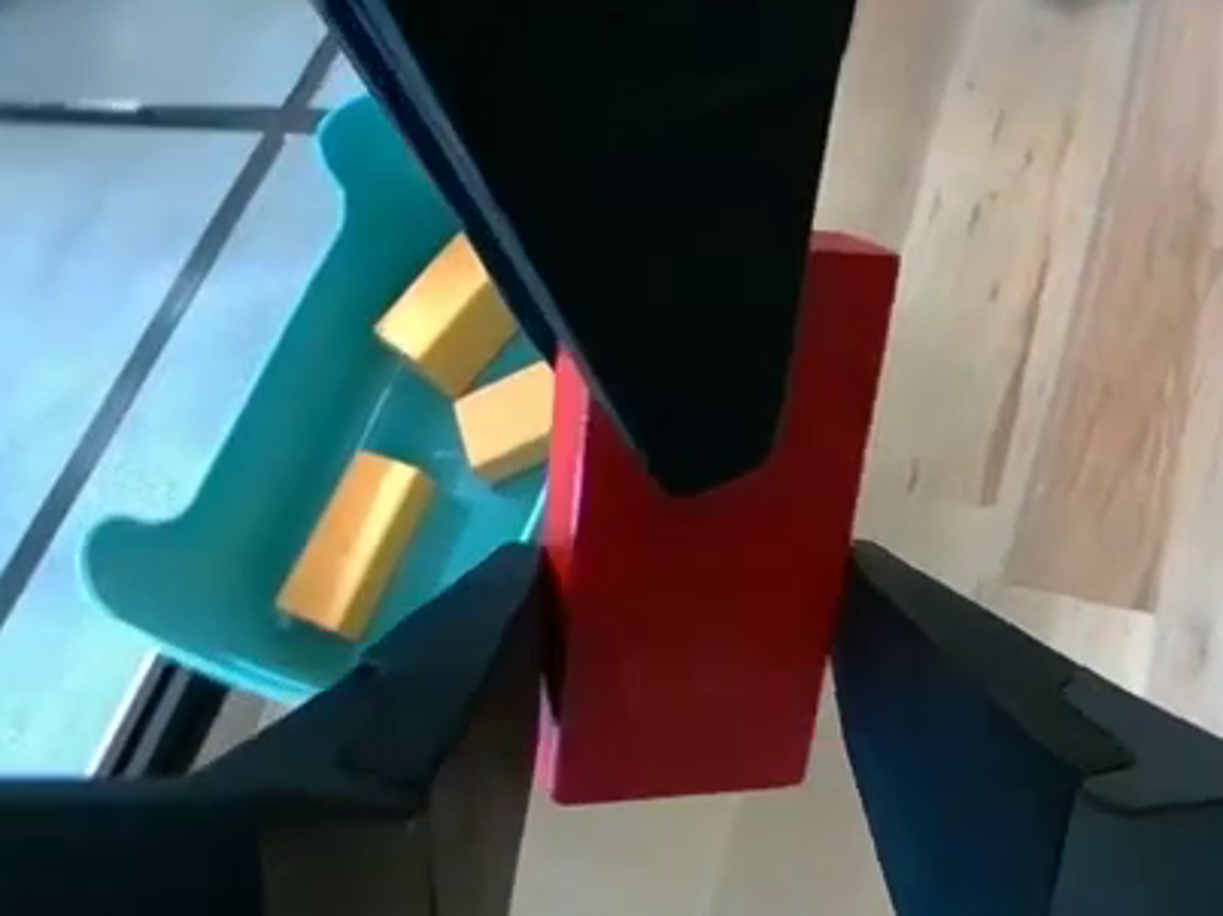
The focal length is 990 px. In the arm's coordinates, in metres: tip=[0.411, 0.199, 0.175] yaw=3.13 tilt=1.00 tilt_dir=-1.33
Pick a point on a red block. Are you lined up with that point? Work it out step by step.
Red block: at (696, 550)
Going straight down, the gripper lands at: (695, 593)
Offset right in the image ≈ 0.006 m
Offset up in the image ≈ -0.004 m
Image right, in the arm's axes = (cos(yaw), sin(yaw)) = (cos(3.13), sin(3.13)) = (-1.000, 0.012)
Image up, in the arm's axes = (-sin(yaw), cos(yaw)) = (-0.012, -1.000)
Move = offset right · image right + offset up · image up = 0.006 · (-1.000, 0.012) + (-0.004) · (-0.012, -1.000) = (-0.006, 0.004) m
Goal = tip + move = (0.411, 0.199) + (-0.006, 0.004) = (0.405, 0.203) m
Length of the move = √((-0.006)² + 0.004²) = 0.007 m
Lined up (within 0.02 m)? 0.007 < 0.02, so yes
